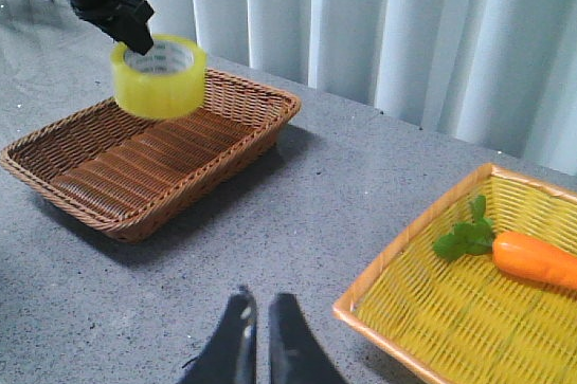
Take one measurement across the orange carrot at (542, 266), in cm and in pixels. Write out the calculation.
Actual span ≈ 3.5 cm
Edge pixels: (538, 280), (550, 245)
Apparent span = √((550 - 538)² + (280 - 245)²) = 37 px
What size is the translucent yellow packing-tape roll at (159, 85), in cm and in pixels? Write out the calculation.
Actual span ≈ 10.5 cm
Edge pixels: (113, 77), (204, 77)
Apparent span = 204 - 113 = 91 px
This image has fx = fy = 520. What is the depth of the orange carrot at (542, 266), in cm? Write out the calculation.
Distance from the camera = focal length × actual span / apparent span = 520 × 3.5 / 37 = 49.2 cm
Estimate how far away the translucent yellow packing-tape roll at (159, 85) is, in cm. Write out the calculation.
Distance from the camera = focal length × actual span / apparent span = 520 × 10.5 / 91 = 60.0 cm
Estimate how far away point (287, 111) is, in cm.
68.9
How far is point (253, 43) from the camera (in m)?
0.914
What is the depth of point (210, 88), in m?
0.792
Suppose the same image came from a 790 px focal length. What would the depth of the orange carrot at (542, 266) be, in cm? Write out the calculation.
Distance from the camera = focal length × actual span / apparent span = 790 × 3.5 / 37 = 74.7 cm
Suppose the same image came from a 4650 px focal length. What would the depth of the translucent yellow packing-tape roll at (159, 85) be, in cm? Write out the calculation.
Distance from the camera = focal length × actual span / apparent span = 4650 × 10.5 / 91 = 536.5 cm
